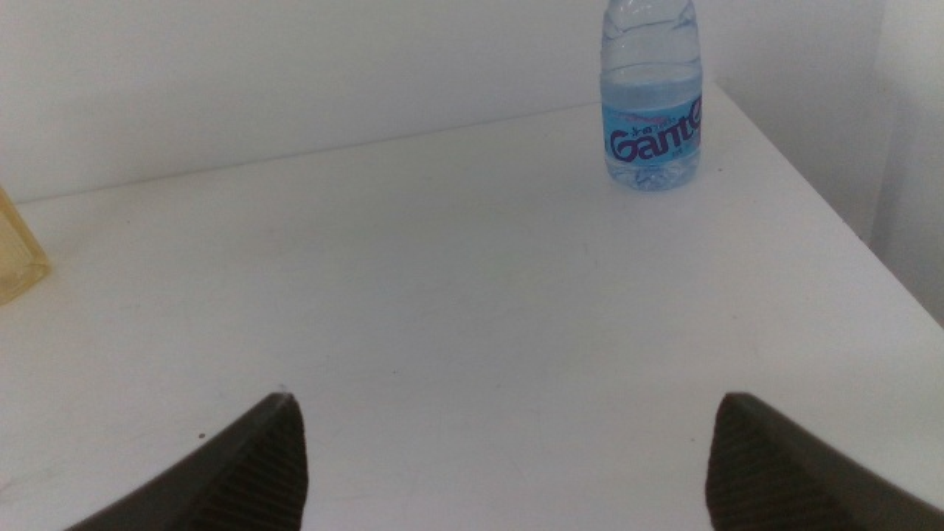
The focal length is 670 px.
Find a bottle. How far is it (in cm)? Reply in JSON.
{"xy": [651, 50], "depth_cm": 41.5}
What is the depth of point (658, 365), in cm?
32.7
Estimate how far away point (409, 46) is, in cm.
58.7
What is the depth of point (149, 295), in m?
0.46
